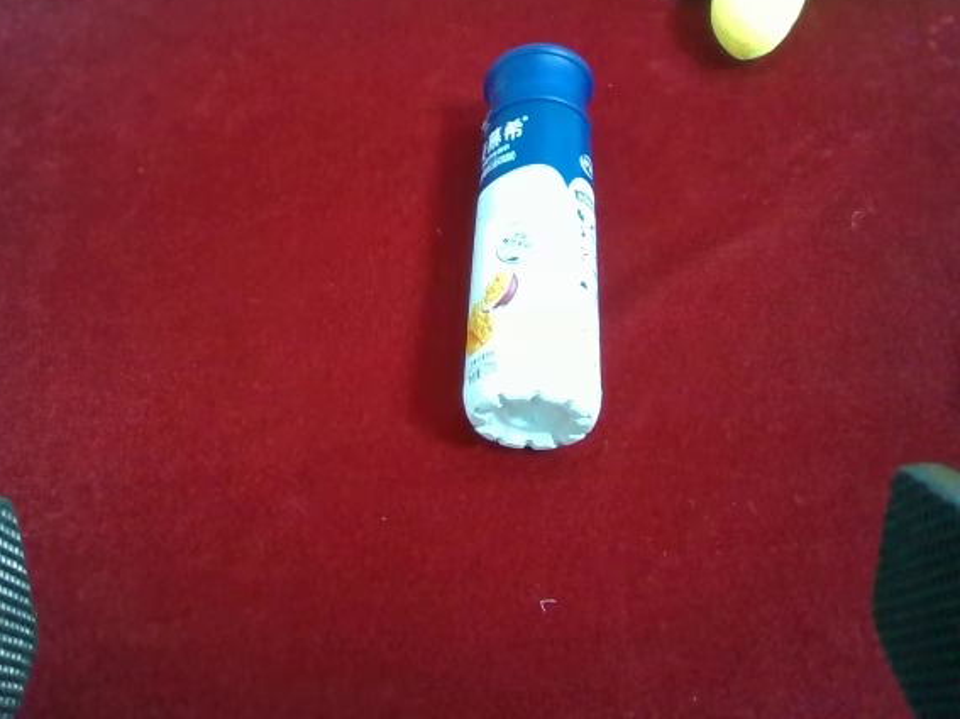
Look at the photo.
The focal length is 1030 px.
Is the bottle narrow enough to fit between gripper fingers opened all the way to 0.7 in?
no
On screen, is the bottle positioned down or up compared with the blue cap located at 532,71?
down
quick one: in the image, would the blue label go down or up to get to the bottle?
down
